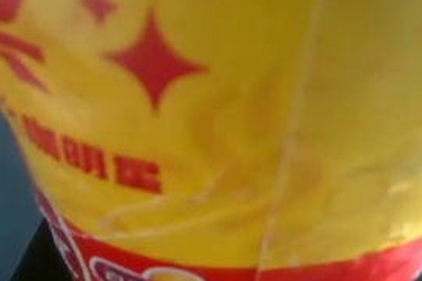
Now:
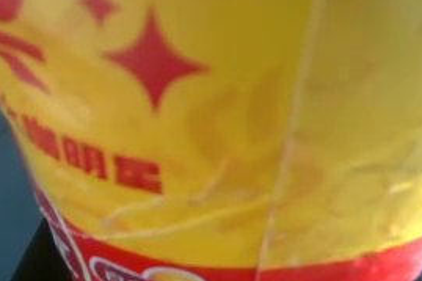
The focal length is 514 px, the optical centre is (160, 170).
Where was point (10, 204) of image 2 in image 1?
out of view
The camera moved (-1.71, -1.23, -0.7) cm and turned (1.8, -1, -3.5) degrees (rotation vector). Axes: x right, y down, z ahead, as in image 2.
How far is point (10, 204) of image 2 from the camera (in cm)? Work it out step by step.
In image 1: out of view, so can't triangulate
Depth ≈ 29.0 cm
